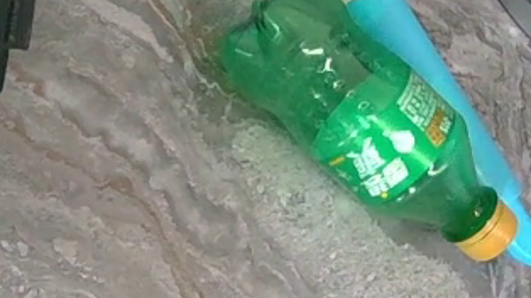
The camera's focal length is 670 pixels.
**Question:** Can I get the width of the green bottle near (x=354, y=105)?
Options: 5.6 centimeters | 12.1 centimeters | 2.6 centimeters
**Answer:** 5.6 centimeters

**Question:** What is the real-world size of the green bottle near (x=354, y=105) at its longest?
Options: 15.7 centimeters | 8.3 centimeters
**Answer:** 15.7 centimeters

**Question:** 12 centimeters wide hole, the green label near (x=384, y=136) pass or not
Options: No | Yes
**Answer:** Yes

